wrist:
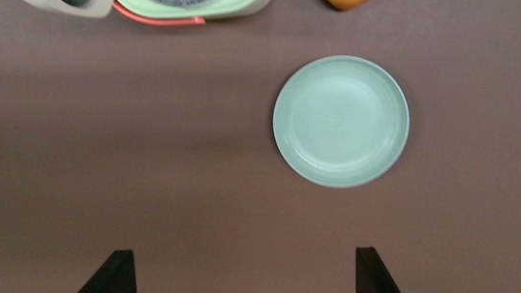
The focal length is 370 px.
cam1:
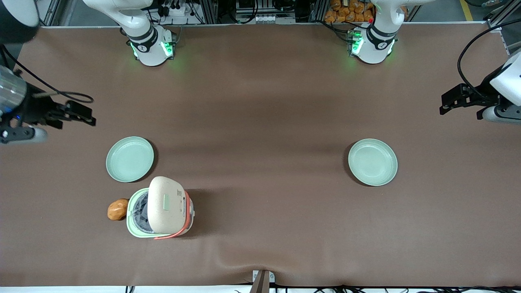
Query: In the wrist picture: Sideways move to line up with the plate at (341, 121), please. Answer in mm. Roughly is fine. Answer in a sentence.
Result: To line the gripper up with the plate at (341, 121), it needs to move 112 millimeters to the right.
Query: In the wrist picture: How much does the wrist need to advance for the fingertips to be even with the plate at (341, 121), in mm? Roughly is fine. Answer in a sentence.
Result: Counting only the direction the gripper points, the plate at (341, 121) is ahead of the jaw tips by 414 millimeters.
